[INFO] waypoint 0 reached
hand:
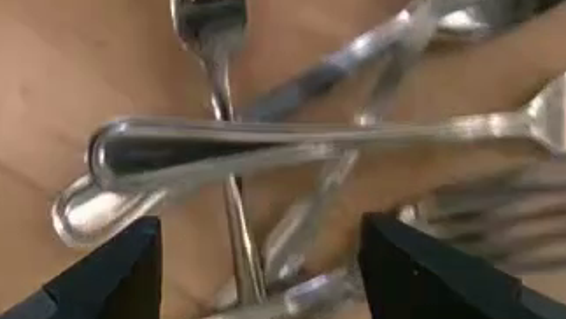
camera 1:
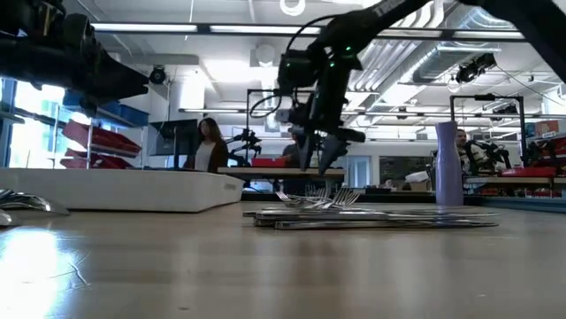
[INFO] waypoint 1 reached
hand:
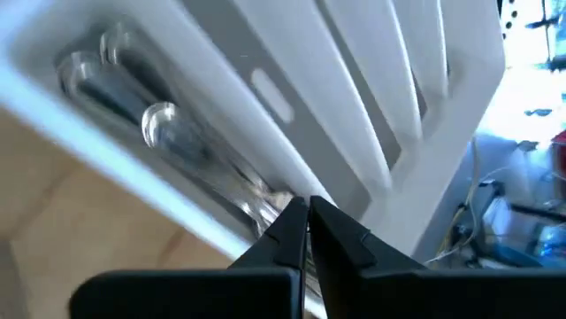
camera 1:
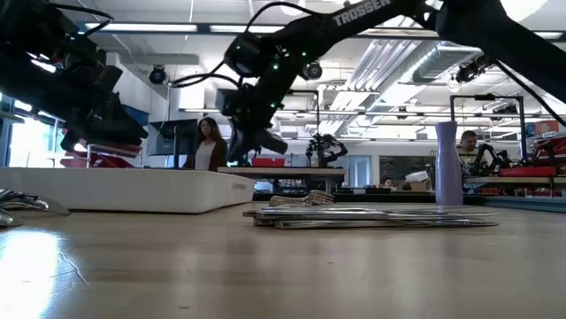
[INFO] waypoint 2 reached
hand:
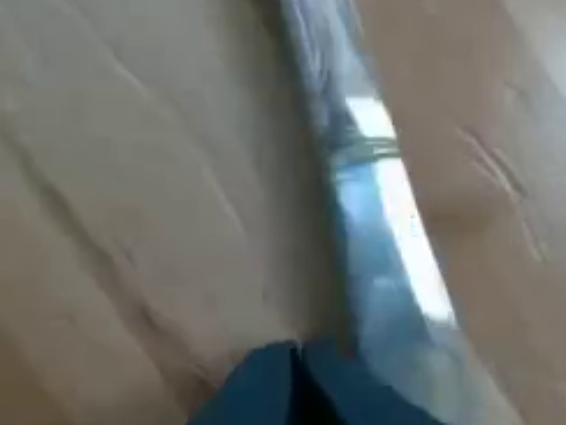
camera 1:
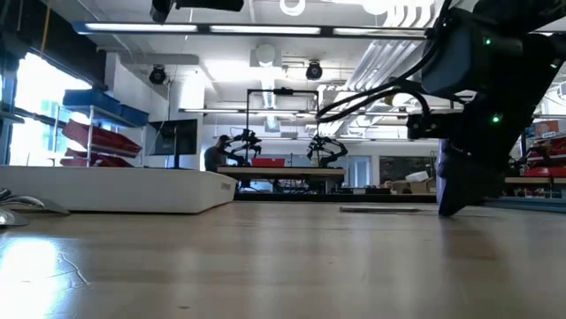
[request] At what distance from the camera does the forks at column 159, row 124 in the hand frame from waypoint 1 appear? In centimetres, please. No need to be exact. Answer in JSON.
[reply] {"estimate_cm": 13}
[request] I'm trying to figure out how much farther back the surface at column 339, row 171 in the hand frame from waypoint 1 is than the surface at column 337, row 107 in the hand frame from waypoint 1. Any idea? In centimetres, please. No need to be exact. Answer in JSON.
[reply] {"estimate_cm": 3}
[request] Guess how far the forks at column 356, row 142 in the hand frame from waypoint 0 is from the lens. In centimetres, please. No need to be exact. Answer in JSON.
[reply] {"estimate_cm": 16}
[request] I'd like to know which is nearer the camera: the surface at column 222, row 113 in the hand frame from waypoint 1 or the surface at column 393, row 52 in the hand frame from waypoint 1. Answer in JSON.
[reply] {"estimate": "surface at column 222, row 113 in the hand frame from waypoint 1"}
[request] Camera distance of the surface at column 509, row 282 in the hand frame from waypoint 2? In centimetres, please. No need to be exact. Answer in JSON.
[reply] {"estimate_cm": 12}
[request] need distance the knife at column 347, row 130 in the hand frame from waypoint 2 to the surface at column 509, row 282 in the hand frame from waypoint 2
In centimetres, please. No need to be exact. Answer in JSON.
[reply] {"estimate_cm": 4}
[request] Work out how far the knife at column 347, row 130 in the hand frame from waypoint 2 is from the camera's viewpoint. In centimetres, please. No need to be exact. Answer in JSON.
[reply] {"estimate_cm": 11}
